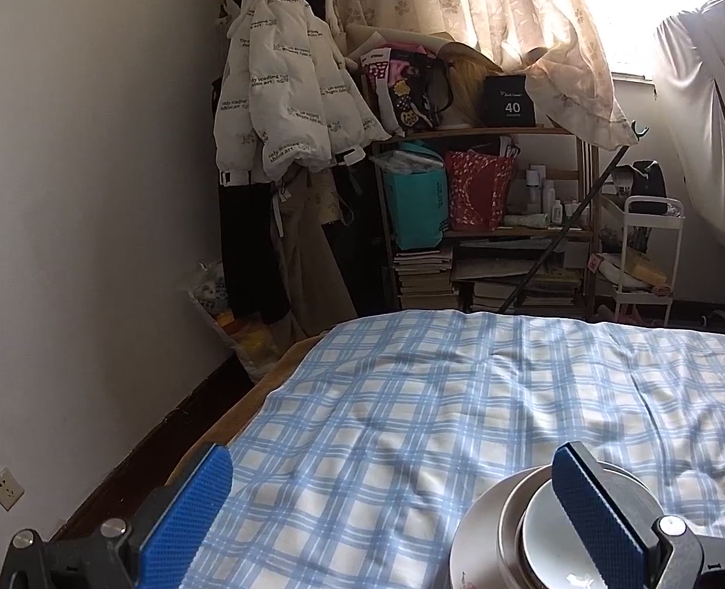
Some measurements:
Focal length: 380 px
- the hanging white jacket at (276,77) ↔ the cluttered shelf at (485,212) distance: 71.5 centimeters.
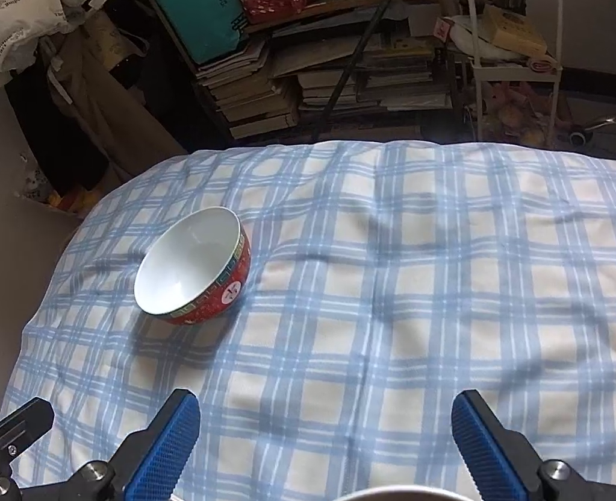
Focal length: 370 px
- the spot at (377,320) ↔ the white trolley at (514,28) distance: 68.7 centimeters.
